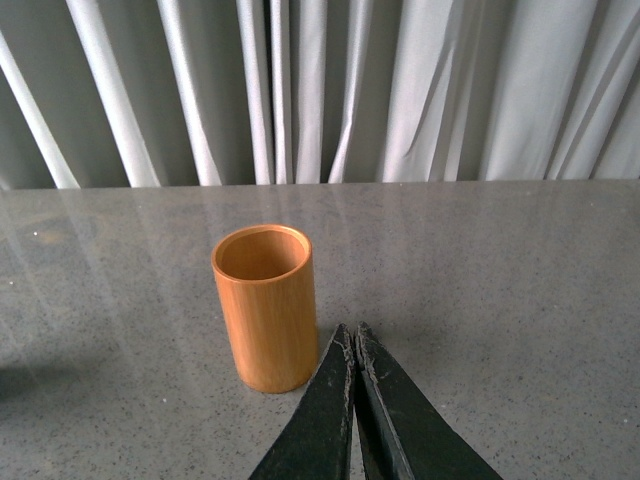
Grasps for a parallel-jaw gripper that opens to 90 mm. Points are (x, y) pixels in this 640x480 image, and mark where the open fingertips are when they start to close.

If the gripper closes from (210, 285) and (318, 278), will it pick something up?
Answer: Yes

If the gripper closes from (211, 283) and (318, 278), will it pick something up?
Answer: Yes

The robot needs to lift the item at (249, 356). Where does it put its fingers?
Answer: [[211, 286], [318, 271]]

